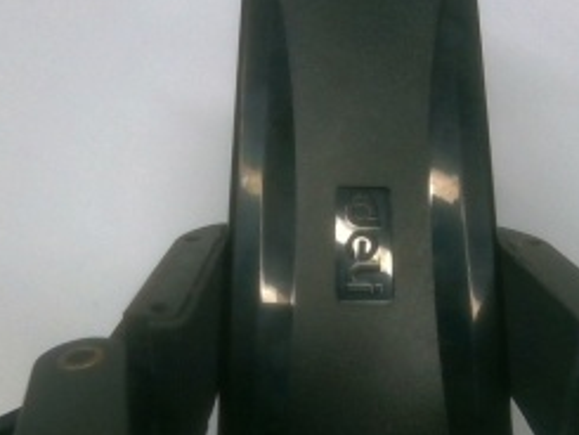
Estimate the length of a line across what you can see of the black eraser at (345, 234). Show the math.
Actual size ~ 4.3 cm
Edge pixels: (232, 234), (495, 234)
Size in pixels = 495 - 232 = 263 px
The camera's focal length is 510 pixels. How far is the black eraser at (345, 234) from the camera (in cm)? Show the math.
Distance = focal length * actual size / size in pixels = 510 * 4.3 / 263 = 8.3 cm
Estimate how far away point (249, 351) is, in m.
0.08
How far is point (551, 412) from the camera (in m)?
0.07
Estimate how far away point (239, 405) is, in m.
0.08
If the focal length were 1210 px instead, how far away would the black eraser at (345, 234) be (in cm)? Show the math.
Distance = focal length * actual size / size in pixels = 1210 * 4.3 / 263 = 19.8 cm
